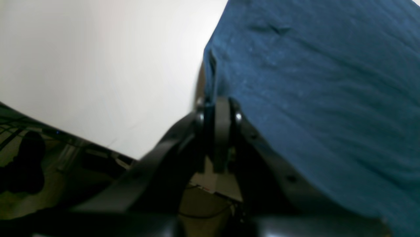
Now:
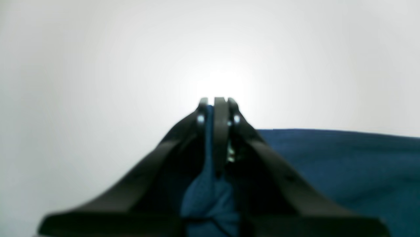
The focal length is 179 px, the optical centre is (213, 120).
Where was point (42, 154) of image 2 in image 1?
out of view
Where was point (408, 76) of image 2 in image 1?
out of view
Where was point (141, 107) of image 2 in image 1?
out of view
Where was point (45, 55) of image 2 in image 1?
out of view
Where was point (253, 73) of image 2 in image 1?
out of view
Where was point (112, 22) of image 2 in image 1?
out of view
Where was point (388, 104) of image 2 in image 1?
out of view
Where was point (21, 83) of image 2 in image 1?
out of view
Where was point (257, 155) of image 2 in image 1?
on the gripper
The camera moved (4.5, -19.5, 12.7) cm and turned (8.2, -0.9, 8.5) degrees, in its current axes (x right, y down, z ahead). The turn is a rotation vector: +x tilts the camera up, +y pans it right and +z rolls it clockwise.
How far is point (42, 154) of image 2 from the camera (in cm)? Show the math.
Match in image 1: out of view, so can't triangulate
Estimated depth ≈ 13.0 cm
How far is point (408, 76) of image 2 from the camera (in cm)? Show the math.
Match in image 1: out of view, so can't triangulate
Estimated depth ≈ 15.0 cm
